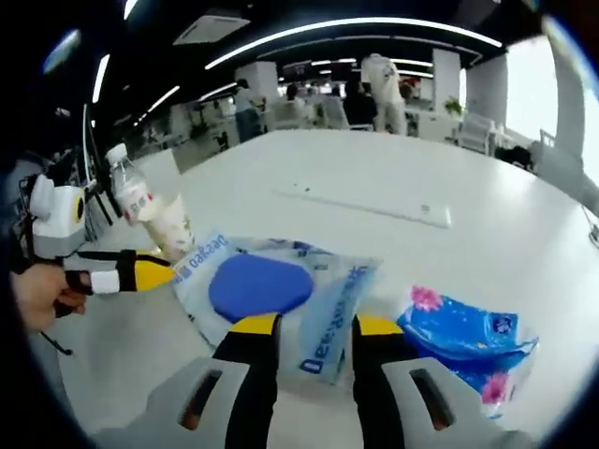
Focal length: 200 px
[INFO] range the surface at [341, 255] to the long flat white strip seen at [365, 200]: 5.2 in
[INFO] proximity winner the long flat white strip seen at [365, 200] vs the surface at [217, 294]: The surface at [217, 294]
[INFO] the surface at [193, 181] camera depth: 18.6 in
[INFO] far object the surface at [235, 296] vs the surface at [341, 255]: The surface at [341, 255]
[INFO] depth reading for the surface at [251, 220]: 11.2 in
[INFO] measured distance the surface at [314, 164] to the surface at [217, 294]: 14.5 in
[INFO] the surface at [314, 164] depth from viewpoint: 17.7 in
